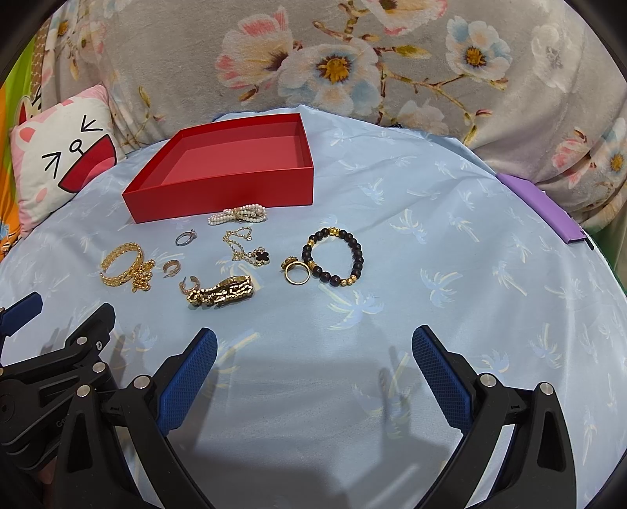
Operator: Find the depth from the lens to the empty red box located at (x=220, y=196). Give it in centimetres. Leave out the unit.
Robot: 25.3
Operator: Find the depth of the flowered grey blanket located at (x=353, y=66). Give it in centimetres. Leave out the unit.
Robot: 37.0
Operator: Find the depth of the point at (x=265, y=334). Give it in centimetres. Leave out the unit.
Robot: 15.5
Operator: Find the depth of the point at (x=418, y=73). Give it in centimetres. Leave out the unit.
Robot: 35.6
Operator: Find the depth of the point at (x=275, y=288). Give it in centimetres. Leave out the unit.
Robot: 18.6
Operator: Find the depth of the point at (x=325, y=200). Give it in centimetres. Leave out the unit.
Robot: 28.8
